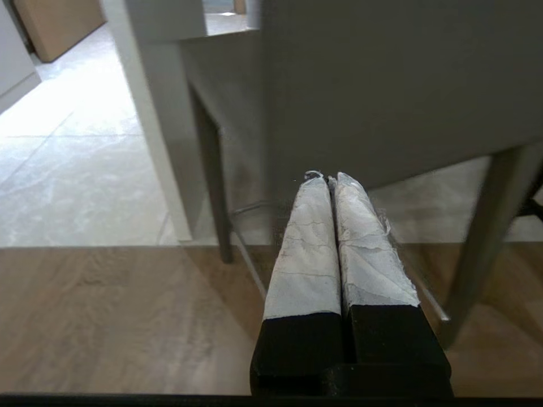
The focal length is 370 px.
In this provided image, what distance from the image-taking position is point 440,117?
1.057 ft

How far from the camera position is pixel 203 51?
54.7 cm

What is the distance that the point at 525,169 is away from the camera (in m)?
0.439

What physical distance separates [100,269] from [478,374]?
0.901 m

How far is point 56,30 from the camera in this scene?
2.132 m

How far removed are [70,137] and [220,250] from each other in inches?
36.06

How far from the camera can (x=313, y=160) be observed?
0.978ft

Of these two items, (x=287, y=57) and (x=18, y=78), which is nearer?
(x=287, y=57)

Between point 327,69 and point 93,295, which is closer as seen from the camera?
point 327,69

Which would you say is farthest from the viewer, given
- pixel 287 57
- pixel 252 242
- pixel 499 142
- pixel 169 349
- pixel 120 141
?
pixel 120 141

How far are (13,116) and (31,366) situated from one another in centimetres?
123.3

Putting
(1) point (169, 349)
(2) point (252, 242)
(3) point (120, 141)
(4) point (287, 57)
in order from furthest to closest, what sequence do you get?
(3) point (120, 141)
(2) point (252, 242)
(1) point (169, 349)
(4) point (287, 57)

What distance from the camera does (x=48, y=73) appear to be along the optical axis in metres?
1.968

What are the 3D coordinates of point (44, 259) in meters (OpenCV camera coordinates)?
(-0.592, 0.146, 0.993)

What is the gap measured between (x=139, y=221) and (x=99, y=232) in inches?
4.21

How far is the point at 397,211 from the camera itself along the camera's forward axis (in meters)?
1.061

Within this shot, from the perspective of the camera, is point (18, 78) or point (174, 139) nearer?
point (174, 139)

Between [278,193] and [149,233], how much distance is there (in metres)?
0.814

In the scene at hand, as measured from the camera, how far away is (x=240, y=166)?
1270 mm

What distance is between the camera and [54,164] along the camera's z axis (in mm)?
1323

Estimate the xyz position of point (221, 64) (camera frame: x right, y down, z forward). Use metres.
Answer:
(-0.067, -0.190, 0.508)

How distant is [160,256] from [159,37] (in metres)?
0.524

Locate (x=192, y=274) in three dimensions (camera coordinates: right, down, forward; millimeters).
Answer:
(-194, 176, 926)
